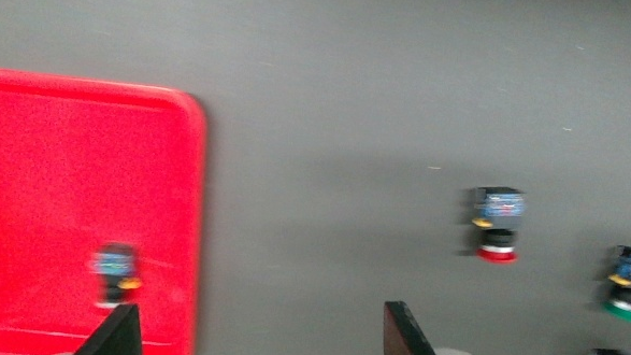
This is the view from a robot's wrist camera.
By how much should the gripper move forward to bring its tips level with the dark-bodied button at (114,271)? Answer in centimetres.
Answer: 27.5 centimetres
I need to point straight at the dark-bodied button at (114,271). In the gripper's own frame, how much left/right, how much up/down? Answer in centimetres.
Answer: left 17.9 centimetres, down 6.8 centimetres
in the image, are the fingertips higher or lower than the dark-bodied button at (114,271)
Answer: lower
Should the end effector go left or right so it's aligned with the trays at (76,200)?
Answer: left
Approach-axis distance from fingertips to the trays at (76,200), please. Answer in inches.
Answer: 11.6 inches
